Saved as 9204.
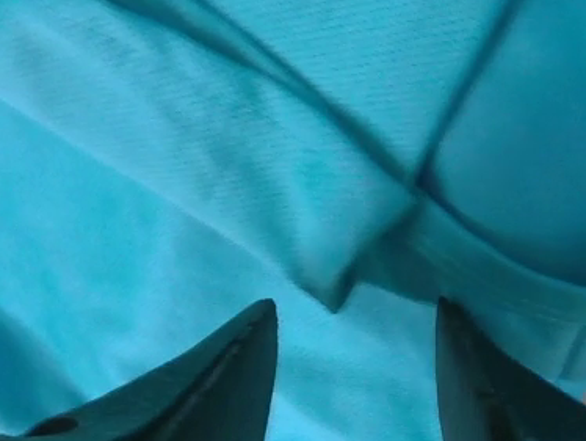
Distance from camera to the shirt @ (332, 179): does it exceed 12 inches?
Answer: no
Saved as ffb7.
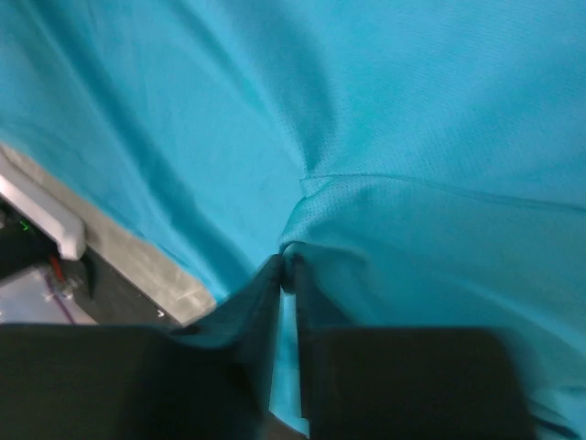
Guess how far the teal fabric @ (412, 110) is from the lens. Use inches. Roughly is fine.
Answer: about 6 inches
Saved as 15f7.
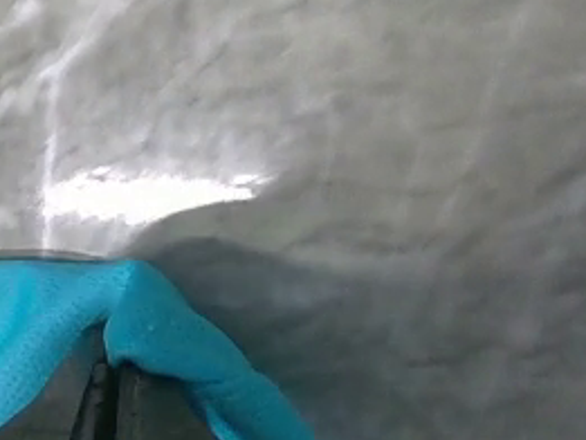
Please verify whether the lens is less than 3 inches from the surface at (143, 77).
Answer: no
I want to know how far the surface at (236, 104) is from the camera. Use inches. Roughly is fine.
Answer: about 5 inches
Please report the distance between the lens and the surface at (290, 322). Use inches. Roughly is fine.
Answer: about 6 inches
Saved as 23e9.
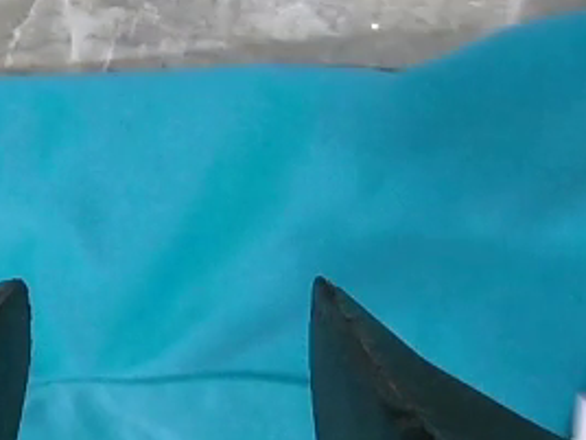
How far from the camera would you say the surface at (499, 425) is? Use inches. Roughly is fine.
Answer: about 3 inches
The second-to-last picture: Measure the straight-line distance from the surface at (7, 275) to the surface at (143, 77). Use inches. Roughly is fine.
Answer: about 2 inches
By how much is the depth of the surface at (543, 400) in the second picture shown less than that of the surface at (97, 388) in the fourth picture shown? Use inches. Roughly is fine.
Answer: 3 inches
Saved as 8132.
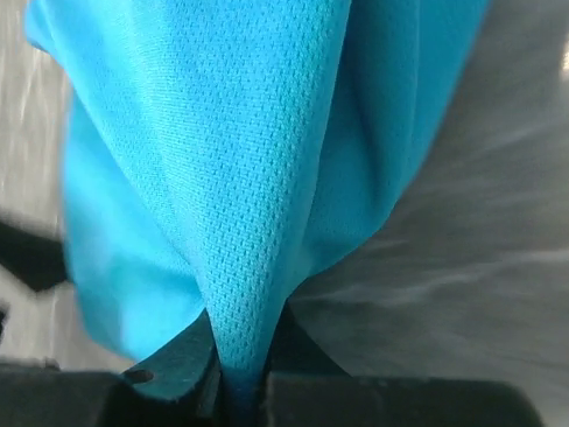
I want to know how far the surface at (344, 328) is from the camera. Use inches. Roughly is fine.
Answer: about 7 inches
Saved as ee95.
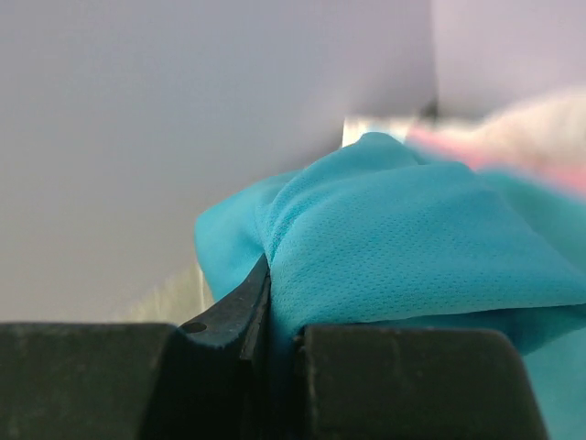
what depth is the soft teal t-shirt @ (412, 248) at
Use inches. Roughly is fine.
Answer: about 4 inches
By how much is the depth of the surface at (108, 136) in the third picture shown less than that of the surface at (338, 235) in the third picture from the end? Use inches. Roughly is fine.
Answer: 3 inches
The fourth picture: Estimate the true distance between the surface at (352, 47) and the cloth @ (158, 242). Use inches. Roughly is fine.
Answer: about 3 inches
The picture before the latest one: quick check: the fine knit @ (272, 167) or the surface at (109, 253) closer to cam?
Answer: the fine knit @ (272, 167)
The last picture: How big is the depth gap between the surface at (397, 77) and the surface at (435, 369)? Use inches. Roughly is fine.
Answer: about 14 inches
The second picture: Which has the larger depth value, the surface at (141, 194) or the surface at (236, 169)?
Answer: the surface at (141, 194)
